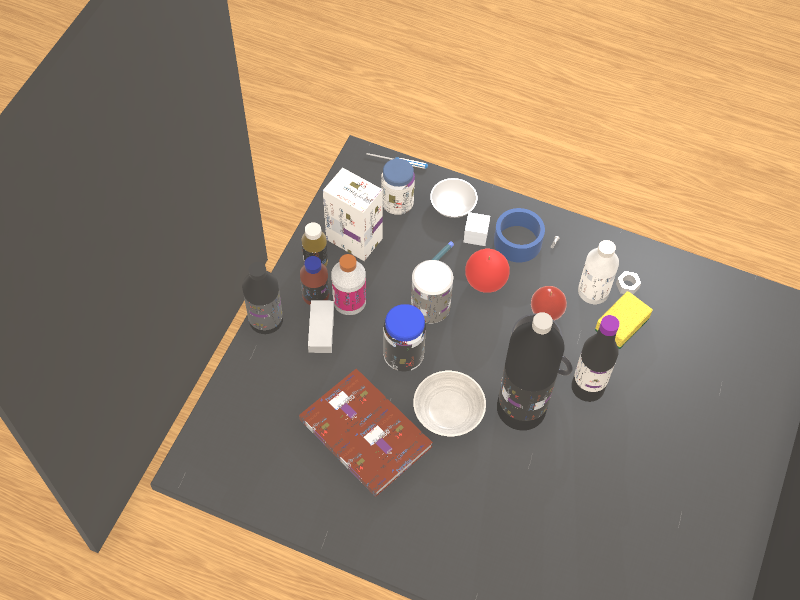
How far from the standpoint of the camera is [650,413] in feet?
6.623

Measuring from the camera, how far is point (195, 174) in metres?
2.306

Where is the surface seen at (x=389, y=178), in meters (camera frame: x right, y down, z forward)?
(-0.020, -0.229, 2.143)

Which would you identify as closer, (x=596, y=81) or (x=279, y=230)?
(x=279, y=230)

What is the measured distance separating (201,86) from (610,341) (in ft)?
3.035

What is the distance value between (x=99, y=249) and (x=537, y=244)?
802mm

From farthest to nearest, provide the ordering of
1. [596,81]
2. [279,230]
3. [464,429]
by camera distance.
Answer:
[596,81] → [279,230] → [464,429]

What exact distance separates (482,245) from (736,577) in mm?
759

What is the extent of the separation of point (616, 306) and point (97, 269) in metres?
0.943

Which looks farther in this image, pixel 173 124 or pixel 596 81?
pixel 596 81

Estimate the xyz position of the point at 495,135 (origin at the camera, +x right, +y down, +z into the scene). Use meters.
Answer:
(0.265, -0.456, 3.158)

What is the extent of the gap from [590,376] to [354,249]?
51.6cm

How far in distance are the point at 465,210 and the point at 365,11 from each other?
136.7 centimetres

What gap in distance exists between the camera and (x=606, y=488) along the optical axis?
194.5 centimetres

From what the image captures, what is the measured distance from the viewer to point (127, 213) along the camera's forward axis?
2076 mm

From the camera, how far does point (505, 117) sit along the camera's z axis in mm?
3191

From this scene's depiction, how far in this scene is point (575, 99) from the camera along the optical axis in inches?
127.11

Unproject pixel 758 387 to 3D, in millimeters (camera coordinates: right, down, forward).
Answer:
(645, 157, 2048)

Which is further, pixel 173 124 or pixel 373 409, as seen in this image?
pixel 173 124

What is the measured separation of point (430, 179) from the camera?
227.6cm

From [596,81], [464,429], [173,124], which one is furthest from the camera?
[596,81]

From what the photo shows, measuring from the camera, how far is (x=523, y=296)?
2.139 meters

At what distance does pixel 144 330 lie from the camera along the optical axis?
2339mm
